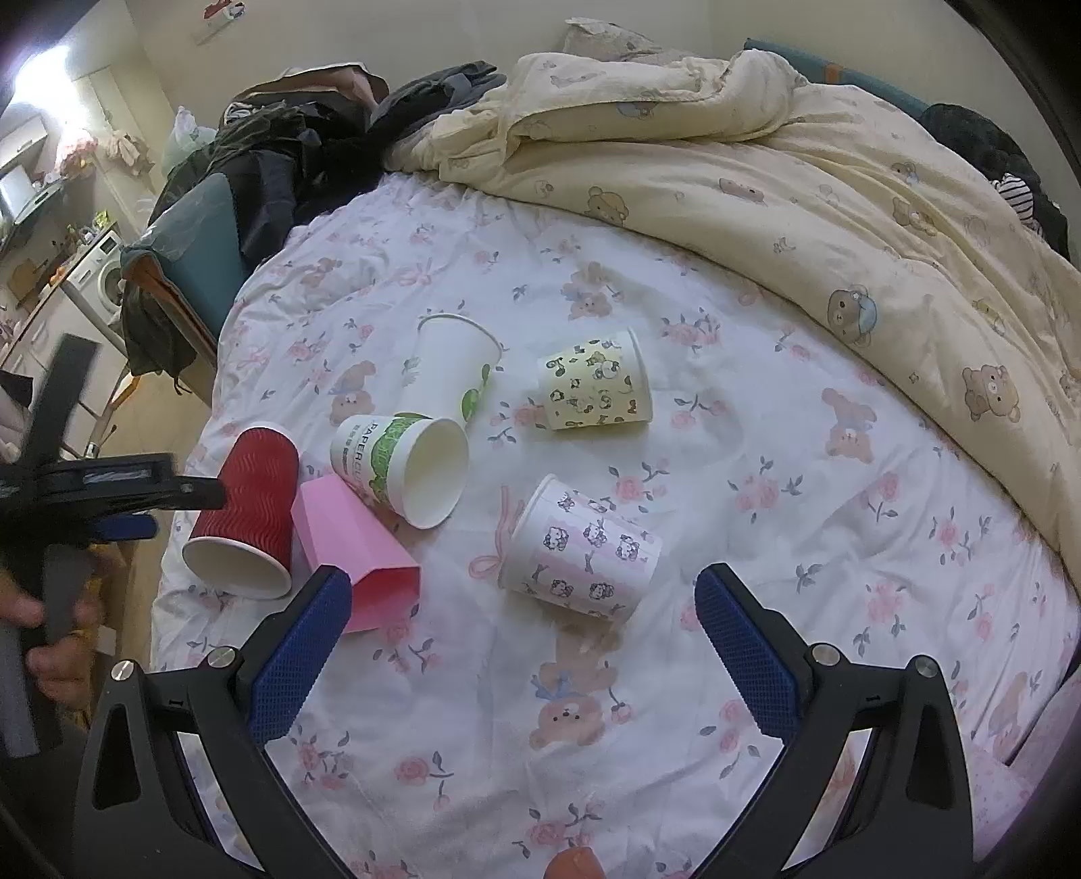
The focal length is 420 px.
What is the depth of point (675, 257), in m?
0.373
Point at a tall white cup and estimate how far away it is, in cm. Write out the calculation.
Position in the image: (453, 361)
Edges: (412, 357), (488, 379)
Size in pixels = sqrt((488 - 412)^2 + (379 - 357)^2) = 79 px
Real size ≈ 5.9 cm
Distance from the camera = focal length * real size / size in pixels = 420 * 5.9 / 79 = 31.4 cm
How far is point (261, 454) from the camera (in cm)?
27.8
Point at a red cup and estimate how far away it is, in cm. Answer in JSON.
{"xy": [247, 504], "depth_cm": 23.9}
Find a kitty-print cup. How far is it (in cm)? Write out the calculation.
Position in the image: (584, 548)
Edges: (553, 604), (608, 510)
Size in pixels = sqrt((608 - 553)^2 + (604 - 510)^2) = 109 px
Real size ≈ 5.6 cm
Distance from the camera = focal length * real size / size in pixels = 420 * 5.6 / 109 = 21.6 cm
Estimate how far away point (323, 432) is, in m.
0.339
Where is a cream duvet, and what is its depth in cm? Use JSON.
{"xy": [776, 169], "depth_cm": 35.0}
